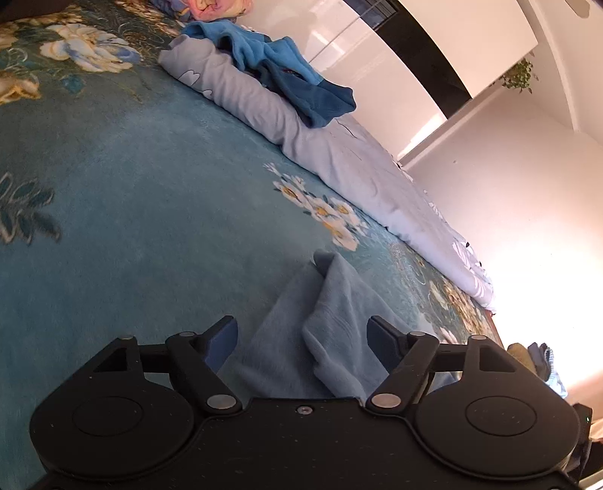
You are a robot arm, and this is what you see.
Does pixel [163, 195] fall at a range of less than 0.4 m from the camera? -> yes
the depth at pixel [445, 217]? Reply in plain English. -> About 2.821 m from the camera.
From where the camera sits, does the teal flowered bedspread at [132, 188] lie nearer than the grey-lilac rolled quilt at [339, 158]? -> yes
Pixel [96, 101] is how far from the camera? Reply in plain English. -> Looks like 0.205 m.
Any idea how far the grey-lilac rolled quilt at [339, 158] is from the teal flowered bedspread at [132, 188]? Reply in plain English. -> It's about 0.392 m.
Which lies at the greater depth: pixel [277, 132] or pixel [548, 268]? Reply in plain English. -> Looks like pixel [548, 268].
I want to know how far pixel [163, 195] is from pixel [73, 294]. Reply in plain English. -> Best guess: 0.124 m.
What's the distance from my viewpoint to pixel [476, 158]? Reply in plain English. -> About 2.725 m from the camera.
